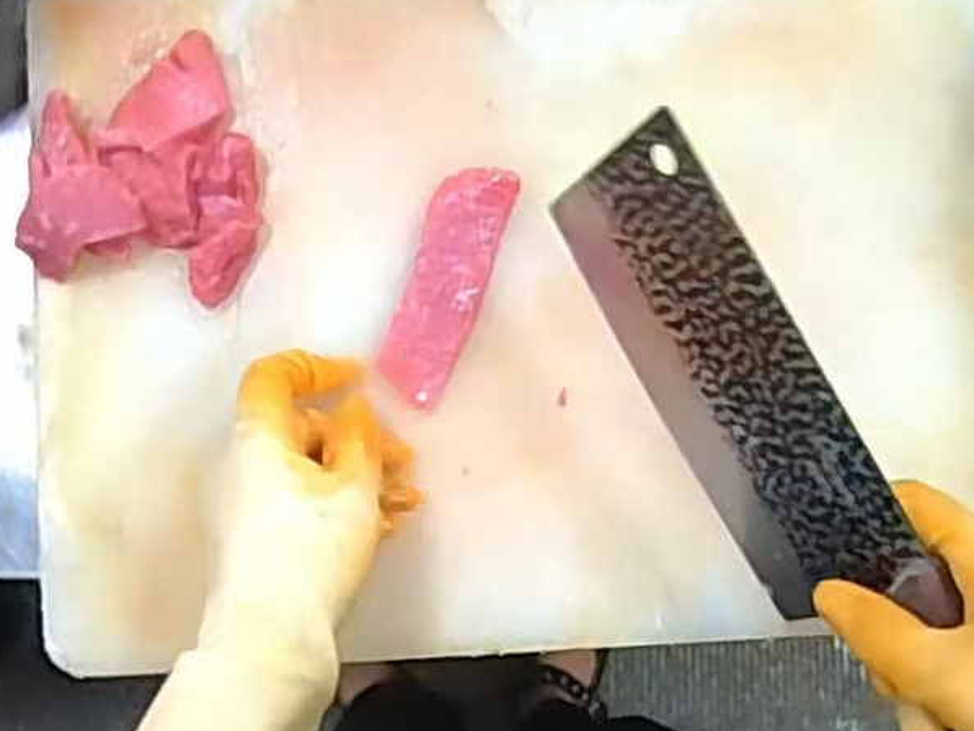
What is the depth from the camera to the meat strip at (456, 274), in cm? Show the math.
Edge pixels: (487, 169), (407, 405)
True size across the view ≈ 10.9 cm
Size in the image = √((487 - 407)² + (405 - 169)²) = 249 px
Focal length ≈ 1060 px
Depth = focal length × true size / size in the image = 1060 × 10.9 / 249 = 46.4 cm
